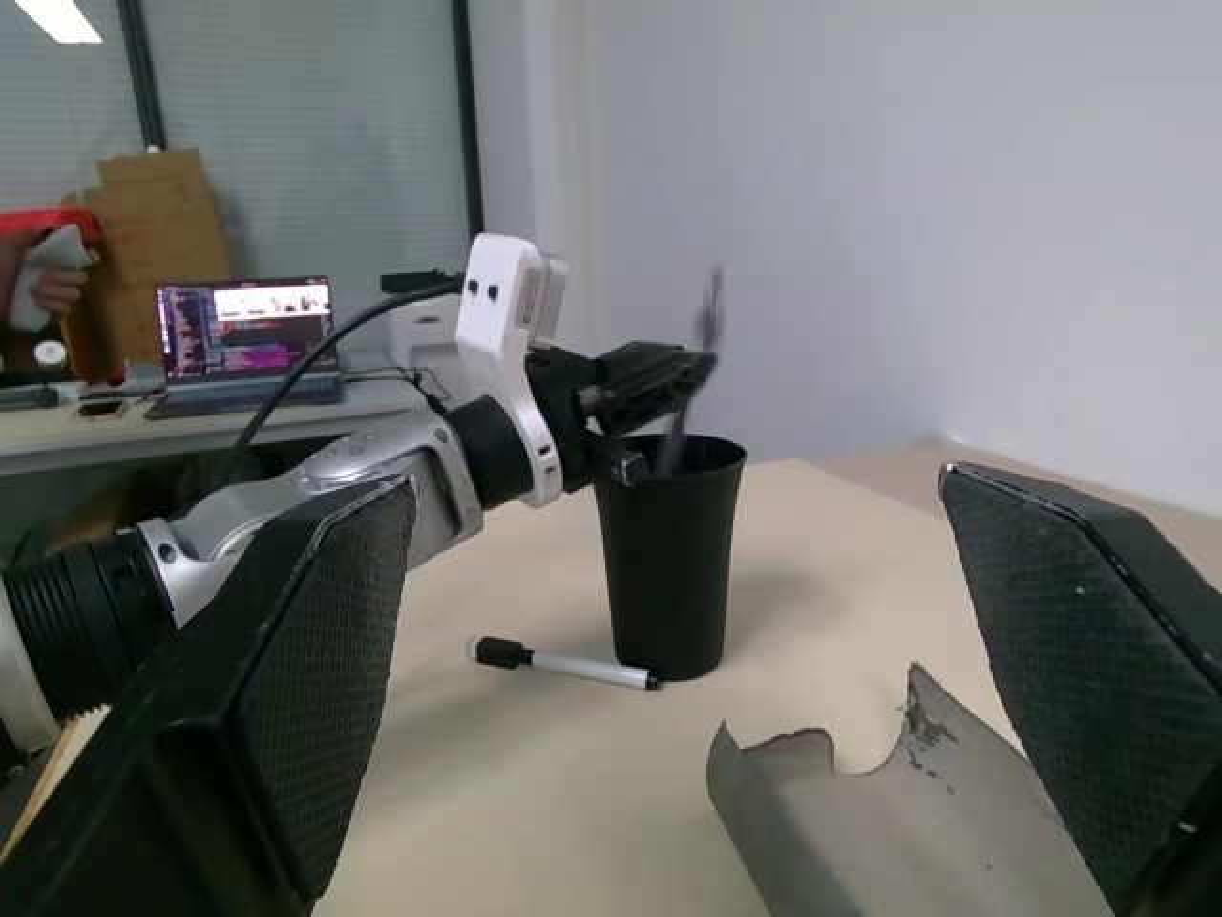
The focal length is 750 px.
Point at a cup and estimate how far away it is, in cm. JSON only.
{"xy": [669, 602], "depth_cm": 37.4}
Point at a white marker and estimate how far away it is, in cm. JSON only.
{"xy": [489, 650], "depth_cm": 40.3}
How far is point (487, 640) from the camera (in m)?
0.41
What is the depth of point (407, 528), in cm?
10.1
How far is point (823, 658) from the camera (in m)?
0.39
